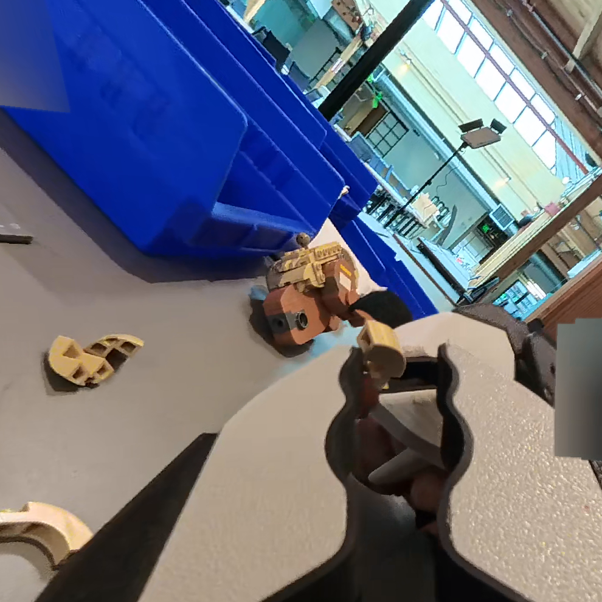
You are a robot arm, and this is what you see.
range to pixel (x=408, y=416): 15 cm
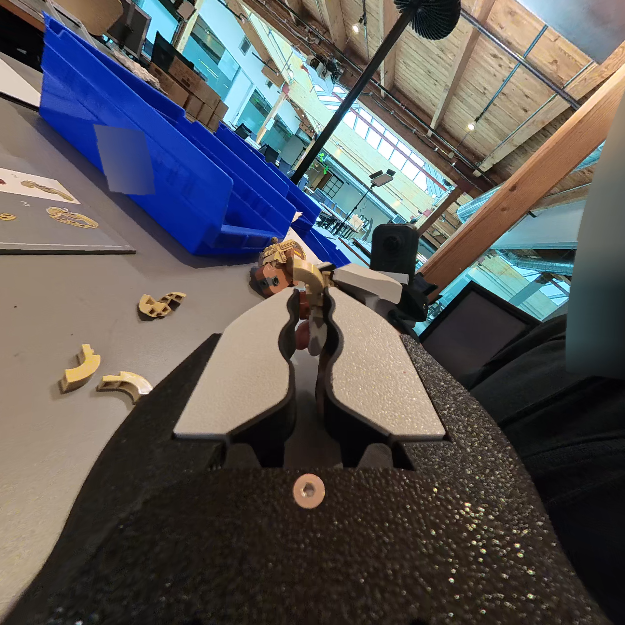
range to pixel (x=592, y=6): 134 cm
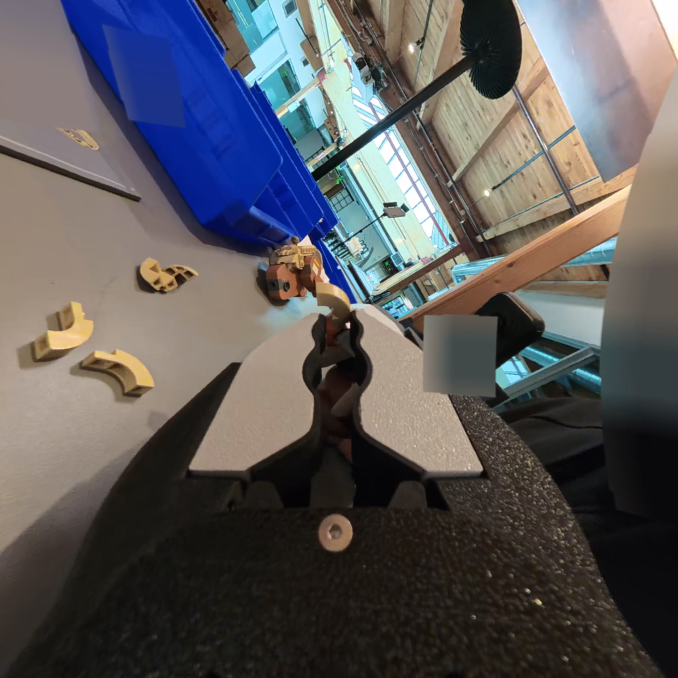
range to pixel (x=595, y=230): 153 cm
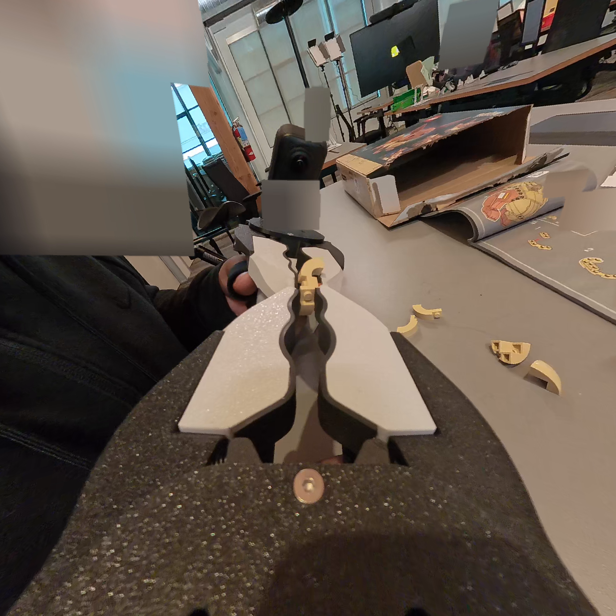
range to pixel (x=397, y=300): 28 cm
